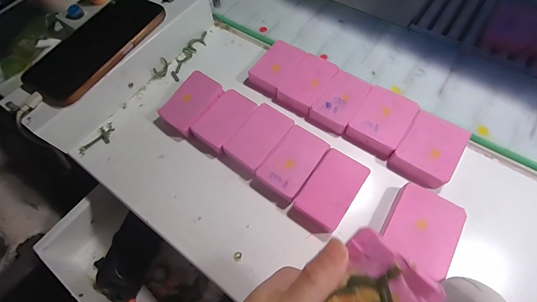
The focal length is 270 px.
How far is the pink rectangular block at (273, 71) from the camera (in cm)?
32.8
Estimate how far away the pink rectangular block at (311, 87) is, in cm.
31.5
